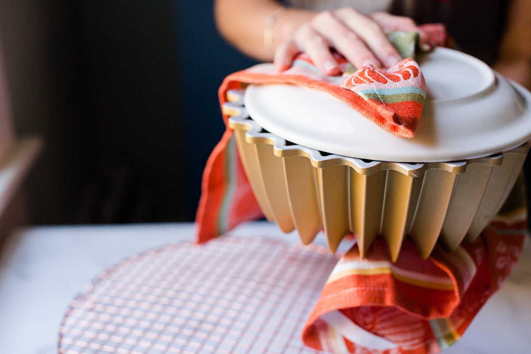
Quick one: depth of the gold bracelet?
(a) 77.9 cm (b) 131.3 cm
(a) 77.9 cm
At what distance from the camera does point <238, 207> appear?
(a) 74.3 cm (b) 21.1 cm (c) 39.6 cm (d) 11.3 cm
(a) 74.3 cm
Could you tell me how far apart the gold bracelet at <271, 27> and point <238, 207> really are?
(a) 18.6 cm (b) 70.1 cm (c) 36.1 cm (d) 136.0 cm
(a) 18.6 cm
Tell me how far it is between point <261, 274> and point <240, 61>.
(a) 29.1 cm (b) 13.4 cm
(a) 29.1 cm
Find out if point <240, 61> is farther than 60 cm from the camera
(a) No (b) Yes
(b) Yes
